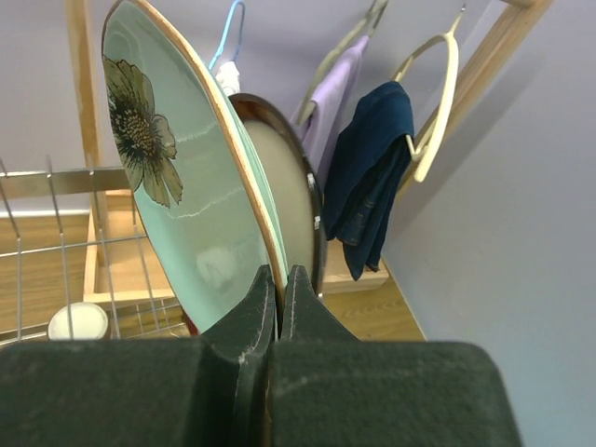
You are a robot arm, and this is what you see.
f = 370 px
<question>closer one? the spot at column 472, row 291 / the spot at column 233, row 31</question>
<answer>The spot at column 233, row 31.</answer>
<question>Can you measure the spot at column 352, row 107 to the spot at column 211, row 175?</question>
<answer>56.3 centimetres.</answer>
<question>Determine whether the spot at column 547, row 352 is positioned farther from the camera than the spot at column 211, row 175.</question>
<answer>Yes.</answer>
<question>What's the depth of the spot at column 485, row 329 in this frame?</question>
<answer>68.2 centimetres.</answer>
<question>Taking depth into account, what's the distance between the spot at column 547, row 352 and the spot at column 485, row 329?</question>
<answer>11.1 centimetres.</answer>
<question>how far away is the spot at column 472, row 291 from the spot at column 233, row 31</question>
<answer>62.1 centimetres.</answer>
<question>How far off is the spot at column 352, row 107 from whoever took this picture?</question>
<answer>68.4 centimetres.</answer>
